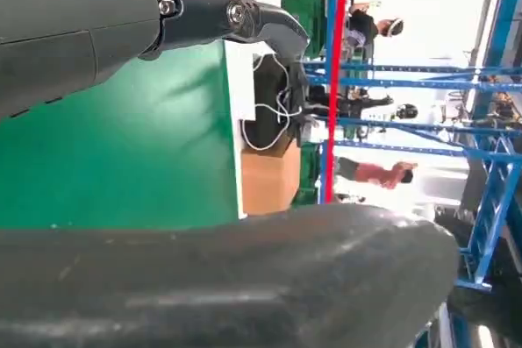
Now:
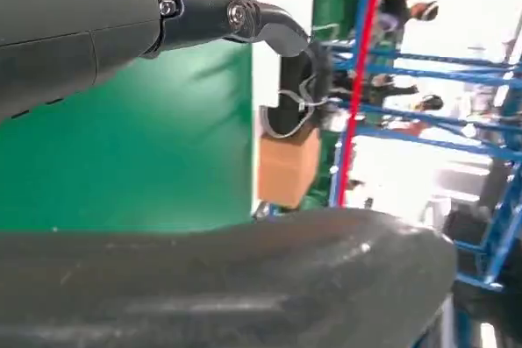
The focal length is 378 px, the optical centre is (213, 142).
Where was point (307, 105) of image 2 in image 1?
[284, 116]
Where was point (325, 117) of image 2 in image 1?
[302, 126]
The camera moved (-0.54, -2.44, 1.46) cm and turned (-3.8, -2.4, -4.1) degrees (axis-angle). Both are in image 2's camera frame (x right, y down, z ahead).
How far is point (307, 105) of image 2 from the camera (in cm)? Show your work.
Match in image 1: (284, 116)
Lens distortion: small
With the camera's turn undone = (284, 116) rotated by (3.8, 2.4, 4.1) degrees = (304, 96)
Parallax in y = 96 - 105 = -9 px, too small to triangulate
Depth ≈ 95.3 cm
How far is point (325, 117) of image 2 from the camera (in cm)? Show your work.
Match in image 1: (302, 126)
Lens distortion: small
With the camera's turn undone = (302, 126) rotated by (3.8, 2.4, 4.1) degrees = (321, 108)
Parallax in y = 108 - 117 = -9 px, too small to triangulate
Depth ≈ 99.9 cm
